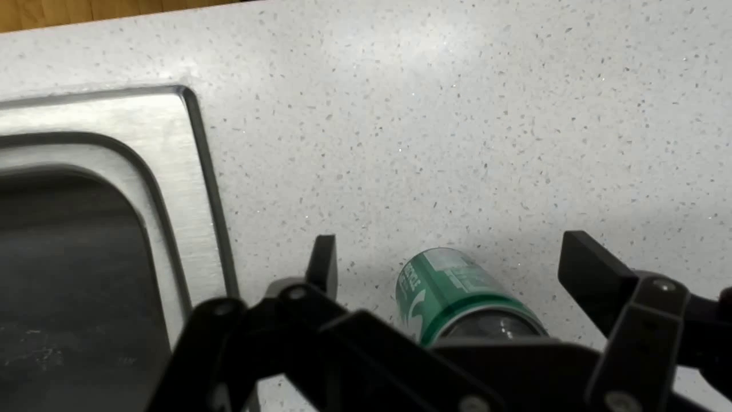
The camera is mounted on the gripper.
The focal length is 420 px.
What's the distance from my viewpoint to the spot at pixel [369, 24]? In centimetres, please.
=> 24.0 cm or so.
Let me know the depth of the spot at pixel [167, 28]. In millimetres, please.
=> 235 mm from the camera.
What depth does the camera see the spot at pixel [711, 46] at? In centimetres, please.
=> That's 25.2 cm.
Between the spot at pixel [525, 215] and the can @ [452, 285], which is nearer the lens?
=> The can @ [452, 285], by the look of it.
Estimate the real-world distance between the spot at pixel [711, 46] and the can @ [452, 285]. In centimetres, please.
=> Roughly 22.0 cm in a straight line.
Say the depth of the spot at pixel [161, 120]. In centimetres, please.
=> 23.8 cm.
